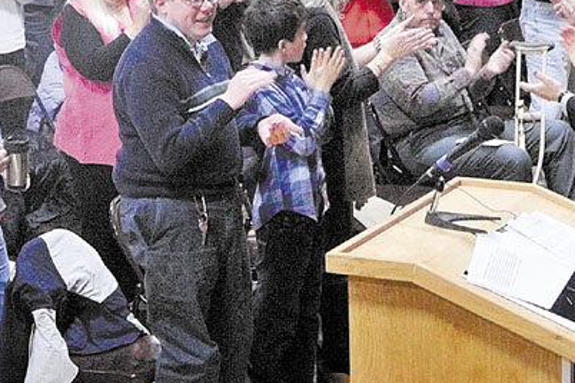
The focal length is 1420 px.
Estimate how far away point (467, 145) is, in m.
4.125
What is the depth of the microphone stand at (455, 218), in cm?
424.4
